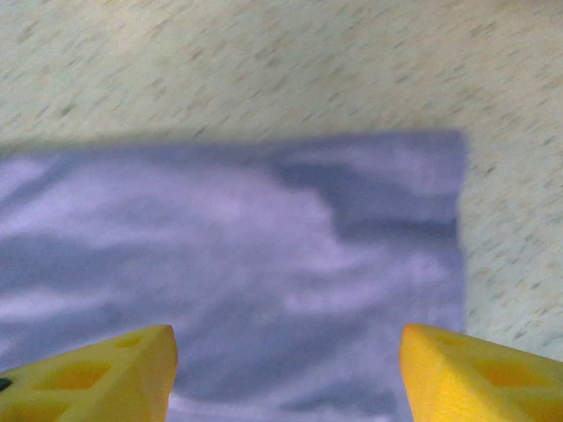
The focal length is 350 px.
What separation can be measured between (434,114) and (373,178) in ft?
0.14

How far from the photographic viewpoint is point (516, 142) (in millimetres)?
161

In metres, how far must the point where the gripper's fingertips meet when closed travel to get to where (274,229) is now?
0.08

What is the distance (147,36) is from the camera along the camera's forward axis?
16.0 cm

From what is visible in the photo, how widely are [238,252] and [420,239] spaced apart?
0.09m

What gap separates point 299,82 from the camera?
0.16m

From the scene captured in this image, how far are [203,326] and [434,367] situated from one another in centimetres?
12.3

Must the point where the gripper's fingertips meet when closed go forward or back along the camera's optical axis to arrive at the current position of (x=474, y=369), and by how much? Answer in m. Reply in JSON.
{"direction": "back", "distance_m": 0.025}

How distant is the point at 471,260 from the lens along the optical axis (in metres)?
0.17

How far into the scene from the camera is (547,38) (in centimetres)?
15.7

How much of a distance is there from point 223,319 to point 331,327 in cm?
5.3

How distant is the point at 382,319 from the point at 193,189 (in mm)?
112

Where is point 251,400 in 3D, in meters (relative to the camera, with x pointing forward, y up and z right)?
(0.174, -0.094, -0.016)

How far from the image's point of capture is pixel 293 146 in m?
0.16

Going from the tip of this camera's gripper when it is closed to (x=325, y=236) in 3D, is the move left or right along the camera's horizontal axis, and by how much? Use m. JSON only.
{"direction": "right", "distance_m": 0.019}

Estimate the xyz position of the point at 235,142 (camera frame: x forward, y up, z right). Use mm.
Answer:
(163, 34, -23)

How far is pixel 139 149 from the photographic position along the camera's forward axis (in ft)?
0.54

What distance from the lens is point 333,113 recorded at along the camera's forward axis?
0.16 meters

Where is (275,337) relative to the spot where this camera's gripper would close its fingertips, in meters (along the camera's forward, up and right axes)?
(0.078, -0.026, -0.005)

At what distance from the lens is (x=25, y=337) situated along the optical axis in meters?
0.17

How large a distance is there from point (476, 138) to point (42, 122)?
207 millimetres

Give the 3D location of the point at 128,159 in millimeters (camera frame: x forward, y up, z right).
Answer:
(165, 26, -74)
